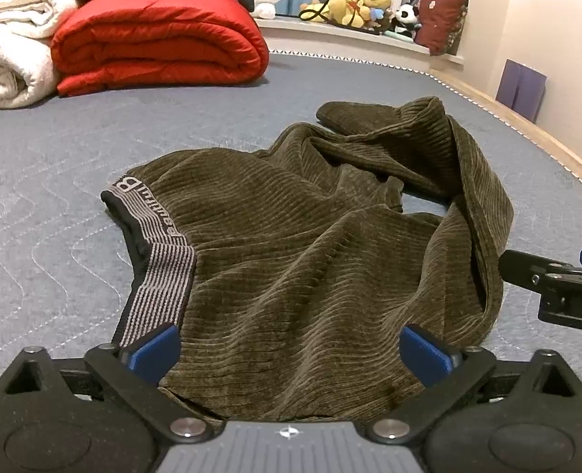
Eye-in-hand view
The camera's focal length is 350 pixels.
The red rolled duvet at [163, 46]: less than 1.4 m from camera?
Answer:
Yes.
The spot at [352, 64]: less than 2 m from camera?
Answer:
Yes.
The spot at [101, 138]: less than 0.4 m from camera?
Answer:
No.
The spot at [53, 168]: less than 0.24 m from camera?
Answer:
No.
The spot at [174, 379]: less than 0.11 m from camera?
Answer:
No.
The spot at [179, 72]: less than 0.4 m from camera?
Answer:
No.
